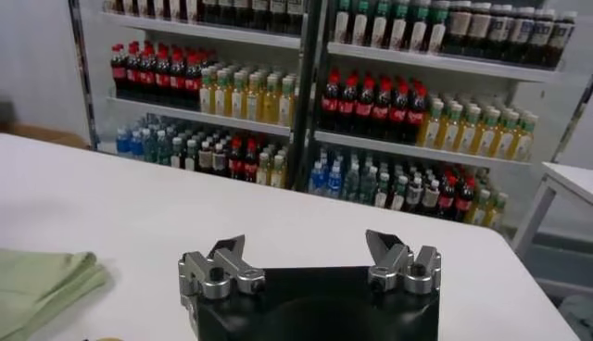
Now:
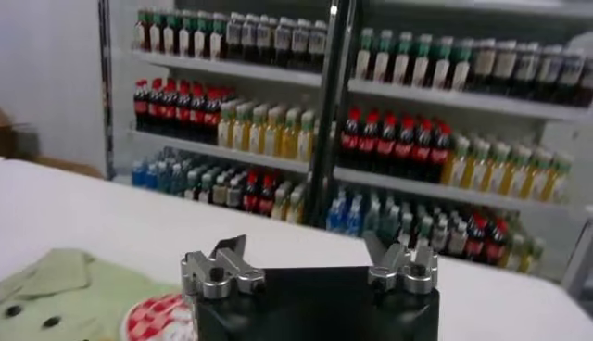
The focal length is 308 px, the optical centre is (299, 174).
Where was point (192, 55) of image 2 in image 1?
[168, 17]
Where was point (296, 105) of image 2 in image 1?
[276, 68]
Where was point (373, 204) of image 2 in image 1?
[353, 164]
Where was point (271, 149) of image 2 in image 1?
[254, 114]
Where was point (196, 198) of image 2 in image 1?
[183, 164]
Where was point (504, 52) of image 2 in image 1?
[479, 13]
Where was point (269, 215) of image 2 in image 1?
[254, 178]
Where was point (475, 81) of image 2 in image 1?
[451, 43]
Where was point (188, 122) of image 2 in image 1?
[169, 88]
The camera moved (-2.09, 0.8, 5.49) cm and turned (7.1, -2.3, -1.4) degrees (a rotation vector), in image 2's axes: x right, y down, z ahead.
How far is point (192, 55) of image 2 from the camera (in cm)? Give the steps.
Same point in image 1: (168, 17)
Lens distortion: small
Corrected for the turn = (168, 17) rotated by (-7.1, 2.3, 1.4) degrees = (192, 62)
Disparity in y = 62 - 55 = 7 px, too small to triangulate
Estimated depth ≈ 134.5 cm
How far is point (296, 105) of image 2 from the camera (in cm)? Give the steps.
Same point in image 1: (276, 68)
Lens distortion: small
Corrected for the turn = (276, 68) rotated by (-7.1, 2.3, 1.4) degrees = (291, 109)
Disparity in x = 291 - 296 = -5 px, too small to triangulate
Estimated depth ≈ 158.2 cm
